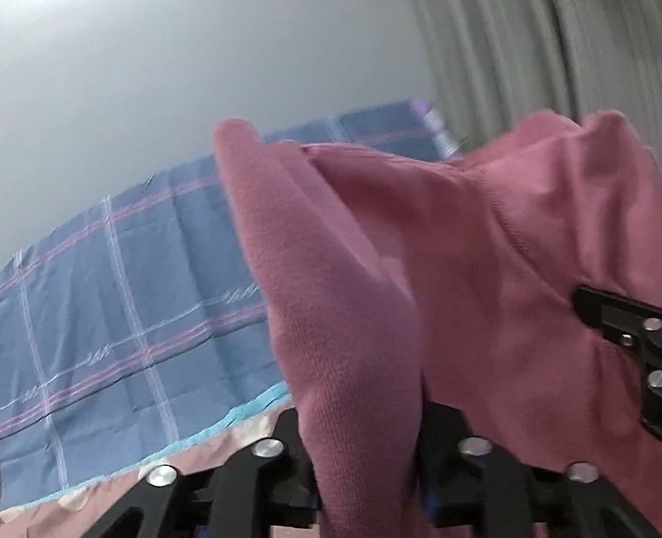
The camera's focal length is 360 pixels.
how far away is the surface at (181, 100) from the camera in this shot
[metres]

0.860 metres

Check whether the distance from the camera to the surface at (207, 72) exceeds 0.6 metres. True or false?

true

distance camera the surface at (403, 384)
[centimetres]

8.4 centimetres

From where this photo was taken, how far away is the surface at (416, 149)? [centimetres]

95.9 centimetres

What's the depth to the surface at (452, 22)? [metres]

1.006 metres

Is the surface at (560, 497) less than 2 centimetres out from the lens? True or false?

false

